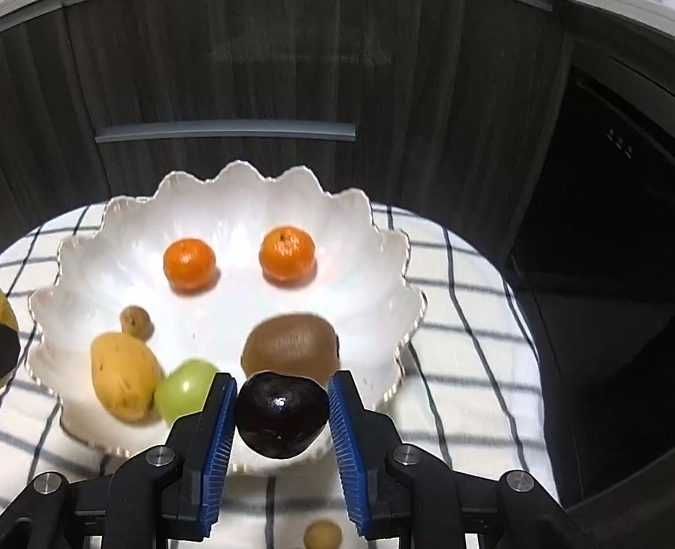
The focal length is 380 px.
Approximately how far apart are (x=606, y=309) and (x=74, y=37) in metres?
1.358

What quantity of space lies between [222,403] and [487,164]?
801 millimetres

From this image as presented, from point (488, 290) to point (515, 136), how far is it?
520 millimetres

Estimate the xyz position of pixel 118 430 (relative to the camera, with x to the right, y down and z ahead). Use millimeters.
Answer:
(-138, 101, 202)

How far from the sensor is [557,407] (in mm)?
602

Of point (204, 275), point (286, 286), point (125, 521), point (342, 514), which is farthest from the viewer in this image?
point (286, 286)

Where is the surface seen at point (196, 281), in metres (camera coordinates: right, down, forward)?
(-0.117, 0.006, 0.303)

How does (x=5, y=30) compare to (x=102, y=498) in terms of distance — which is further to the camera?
(x=5, y=30)

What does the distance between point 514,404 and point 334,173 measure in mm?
631

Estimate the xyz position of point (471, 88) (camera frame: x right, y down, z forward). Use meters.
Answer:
(0.268, -0.353, 0.646)

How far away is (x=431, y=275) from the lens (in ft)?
1.181

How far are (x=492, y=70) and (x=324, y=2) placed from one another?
333 mm

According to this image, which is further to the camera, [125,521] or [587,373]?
[587,373]

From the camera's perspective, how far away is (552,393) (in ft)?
2.055

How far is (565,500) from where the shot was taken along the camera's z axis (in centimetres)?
48.5

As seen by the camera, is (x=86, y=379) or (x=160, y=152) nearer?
(x=86, y=379)

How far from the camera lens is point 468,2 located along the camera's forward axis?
1.726 ft

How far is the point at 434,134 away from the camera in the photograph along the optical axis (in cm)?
72.4

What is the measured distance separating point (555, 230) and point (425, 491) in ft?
2.454

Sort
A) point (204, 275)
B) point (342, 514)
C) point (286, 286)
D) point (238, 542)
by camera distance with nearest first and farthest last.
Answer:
point (238, 542), point (342, 514), point (204, 275), point (286, 286)

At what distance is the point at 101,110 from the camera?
2.207ft

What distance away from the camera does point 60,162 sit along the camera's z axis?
2.472ft

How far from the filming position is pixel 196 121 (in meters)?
0.710
